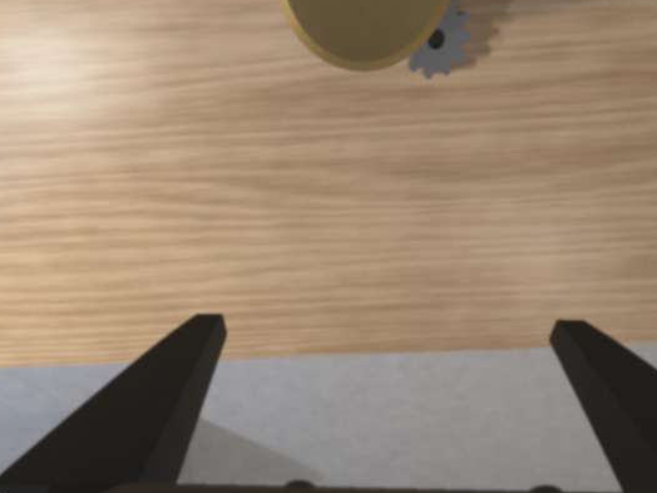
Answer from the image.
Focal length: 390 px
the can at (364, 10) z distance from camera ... 14.5 cm.
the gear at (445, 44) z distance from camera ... 24.2 cm.
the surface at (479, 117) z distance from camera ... 27.7 cm.
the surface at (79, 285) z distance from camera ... 38.3 cm.
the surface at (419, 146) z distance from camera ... 29.1 cm.
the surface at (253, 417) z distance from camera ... 167.4 cm.
